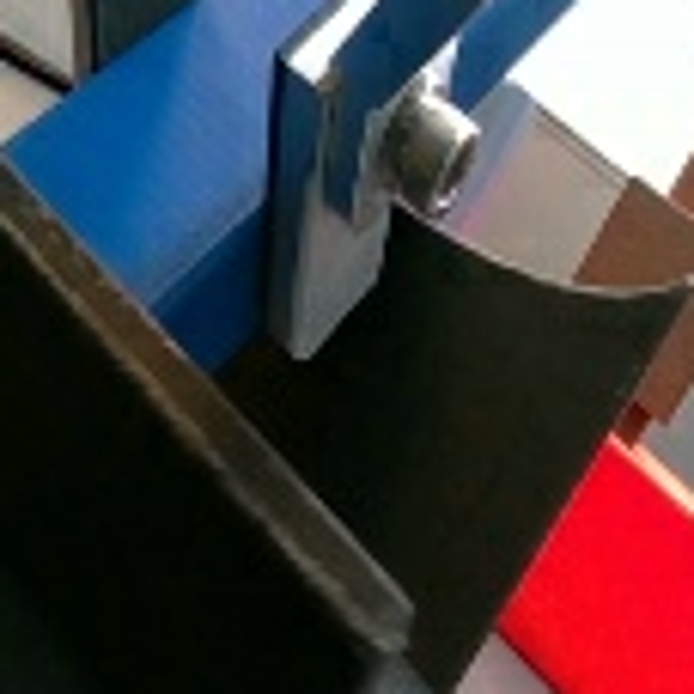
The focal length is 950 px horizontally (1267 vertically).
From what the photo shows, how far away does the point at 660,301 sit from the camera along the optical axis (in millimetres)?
168

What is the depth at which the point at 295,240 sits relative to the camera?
0.410 ft

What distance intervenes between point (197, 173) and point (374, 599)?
0.203 ft

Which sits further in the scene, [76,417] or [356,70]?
[356,70]

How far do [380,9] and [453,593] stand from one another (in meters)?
0.089

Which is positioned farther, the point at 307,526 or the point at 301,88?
the point at 301,88

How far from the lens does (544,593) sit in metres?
0.269

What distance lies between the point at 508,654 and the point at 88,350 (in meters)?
0.195

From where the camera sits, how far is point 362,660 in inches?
3.06

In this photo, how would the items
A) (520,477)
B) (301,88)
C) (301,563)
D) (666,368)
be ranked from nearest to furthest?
1. (301,563)
2. (301,88)
3. (520,477)
4. (666,368)

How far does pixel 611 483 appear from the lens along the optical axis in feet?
0.872

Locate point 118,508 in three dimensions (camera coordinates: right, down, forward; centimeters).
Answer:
(-2.3, 1.2, 9.4)

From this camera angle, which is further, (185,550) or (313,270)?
(313,270)

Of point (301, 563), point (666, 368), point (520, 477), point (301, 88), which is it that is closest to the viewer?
point (301, 563)

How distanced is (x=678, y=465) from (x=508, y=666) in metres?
0.354

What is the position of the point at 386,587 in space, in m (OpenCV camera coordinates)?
(0.003, 0.015, 0.080)

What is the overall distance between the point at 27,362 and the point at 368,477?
0.306 feet

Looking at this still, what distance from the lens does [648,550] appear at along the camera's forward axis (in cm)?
26.3

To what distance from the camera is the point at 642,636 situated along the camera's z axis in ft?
0.861

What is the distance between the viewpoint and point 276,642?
84mm

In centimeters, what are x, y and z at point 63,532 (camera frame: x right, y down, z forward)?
(-3.2, 1.6, 10.5)

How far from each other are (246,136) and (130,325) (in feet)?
0.164

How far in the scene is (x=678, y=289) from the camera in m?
0.167
